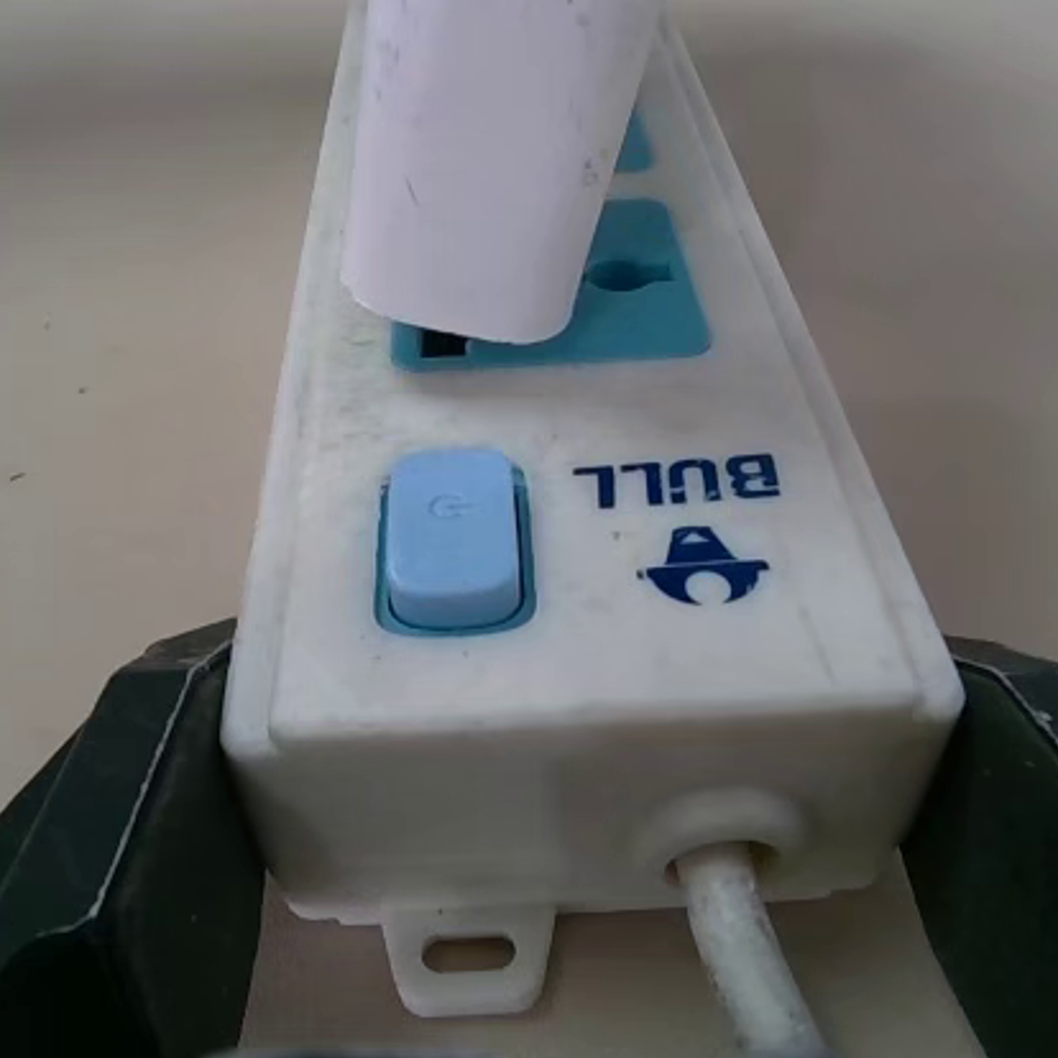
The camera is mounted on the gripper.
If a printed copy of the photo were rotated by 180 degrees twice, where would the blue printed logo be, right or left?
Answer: right
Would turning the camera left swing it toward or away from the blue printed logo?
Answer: away from
